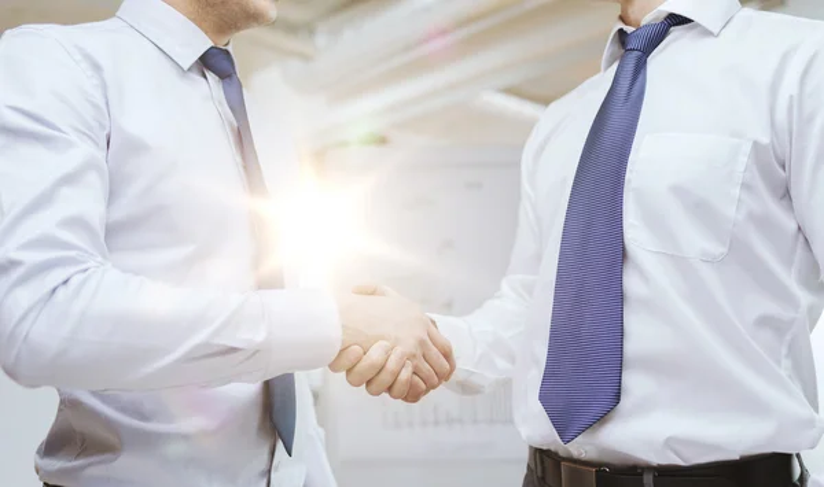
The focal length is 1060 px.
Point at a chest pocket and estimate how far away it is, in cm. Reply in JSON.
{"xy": [685, 194], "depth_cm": 122.0}
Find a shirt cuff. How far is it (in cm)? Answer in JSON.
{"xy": [300, 329], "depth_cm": 105.0}
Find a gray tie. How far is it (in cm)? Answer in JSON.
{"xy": [261, 233], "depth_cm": 119.2}
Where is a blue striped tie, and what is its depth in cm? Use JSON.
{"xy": [598, 254], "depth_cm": 122.6}
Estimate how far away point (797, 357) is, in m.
1.184
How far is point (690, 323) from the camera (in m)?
1.174
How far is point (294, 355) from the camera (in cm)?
104.4
